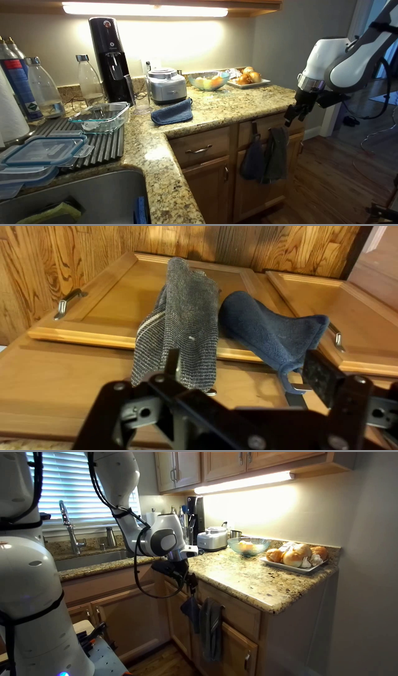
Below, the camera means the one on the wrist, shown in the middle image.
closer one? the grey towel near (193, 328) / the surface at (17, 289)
grey towel near (193, 328)
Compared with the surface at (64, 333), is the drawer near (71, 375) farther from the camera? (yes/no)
No
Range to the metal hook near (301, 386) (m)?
0.290
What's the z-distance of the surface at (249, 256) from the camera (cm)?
98.5
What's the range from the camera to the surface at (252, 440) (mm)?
69
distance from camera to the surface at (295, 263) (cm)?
100.4
